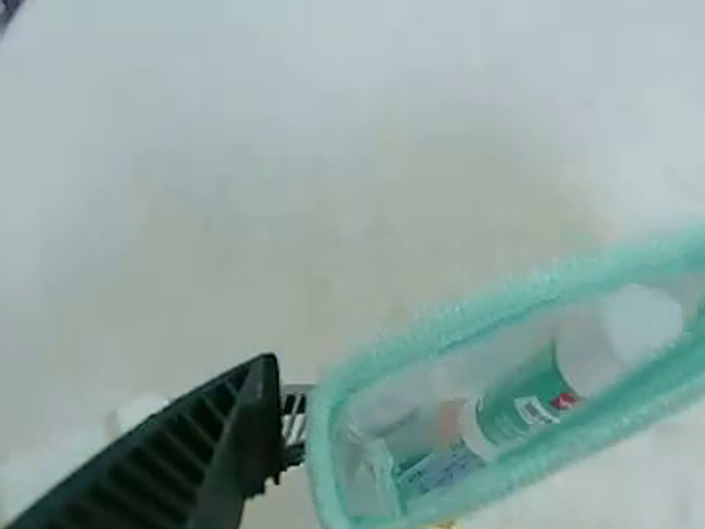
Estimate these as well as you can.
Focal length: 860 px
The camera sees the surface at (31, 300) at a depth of 39.0 cm.
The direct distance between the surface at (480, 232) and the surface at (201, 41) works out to 17.1 cm.
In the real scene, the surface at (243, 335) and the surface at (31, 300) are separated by 10.4 cm, point to point.
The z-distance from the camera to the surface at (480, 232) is 36.0 cm.
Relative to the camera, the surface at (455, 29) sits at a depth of 39.4 cm.
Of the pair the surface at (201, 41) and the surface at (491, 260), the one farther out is the surface at (201, 41).
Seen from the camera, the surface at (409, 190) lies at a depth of 37.2 cm.
